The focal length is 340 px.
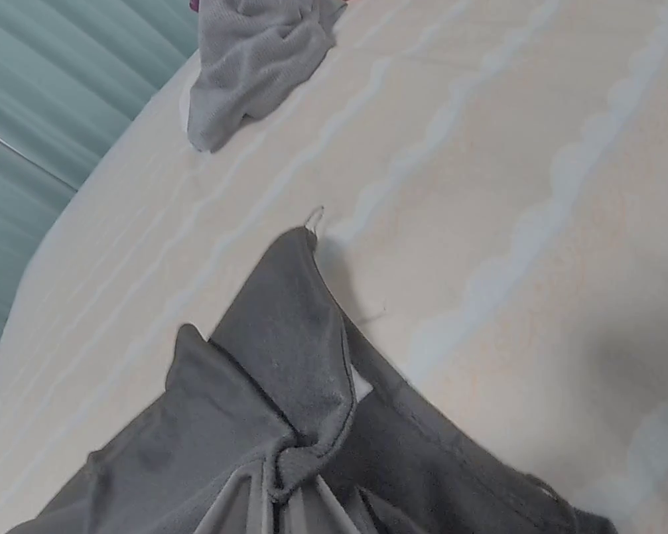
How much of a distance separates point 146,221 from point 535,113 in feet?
1.218

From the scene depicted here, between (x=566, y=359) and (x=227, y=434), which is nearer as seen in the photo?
(x=566, y=359)

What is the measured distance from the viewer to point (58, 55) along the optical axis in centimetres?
99.2

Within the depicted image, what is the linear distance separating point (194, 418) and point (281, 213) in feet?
0.429

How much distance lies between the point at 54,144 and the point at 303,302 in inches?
66.47

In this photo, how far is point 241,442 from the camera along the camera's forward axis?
0.418 feet

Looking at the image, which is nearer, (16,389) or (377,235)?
(377,235)

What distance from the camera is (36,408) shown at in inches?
11.88

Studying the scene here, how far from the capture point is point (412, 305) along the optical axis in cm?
13.7

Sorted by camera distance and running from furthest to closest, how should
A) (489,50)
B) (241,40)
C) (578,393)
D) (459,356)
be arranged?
(241,40)
(489,50)
(459,356)
(578,393)

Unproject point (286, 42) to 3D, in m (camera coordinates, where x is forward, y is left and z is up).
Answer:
(0.277, 0.036, 0.201)

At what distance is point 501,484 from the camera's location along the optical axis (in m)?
0.084

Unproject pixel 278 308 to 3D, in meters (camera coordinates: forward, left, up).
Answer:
(0.138, 0.022, -0.017)

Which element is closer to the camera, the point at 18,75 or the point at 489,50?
the point at 489,50

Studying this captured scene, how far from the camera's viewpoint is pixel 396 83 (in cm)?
22.0

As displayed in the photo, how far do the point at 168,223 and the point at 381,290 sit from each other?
24.8 cm

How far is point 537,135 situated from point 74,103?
1660 mm

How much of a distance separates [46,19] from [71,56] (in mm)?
195

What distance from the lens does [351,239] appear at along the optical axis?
17.2cm

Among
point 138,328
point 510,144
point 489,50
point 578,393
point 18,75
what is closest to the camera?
point 578,393

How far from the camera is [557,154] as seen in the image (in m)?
0.133

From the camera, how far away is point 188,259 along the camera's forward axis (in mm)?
250

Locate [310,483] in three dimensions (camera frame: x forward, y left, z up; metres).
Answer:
(0.073, 0.004, -0.051)
